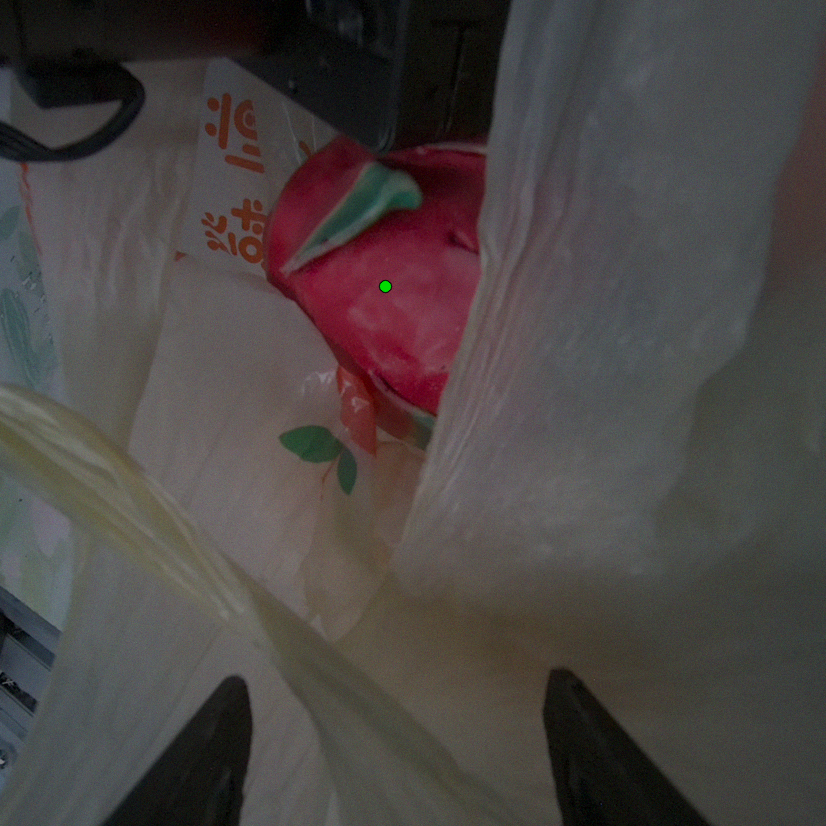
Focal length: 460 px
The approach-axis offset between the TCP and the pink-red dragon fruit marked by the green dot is 48 mm.
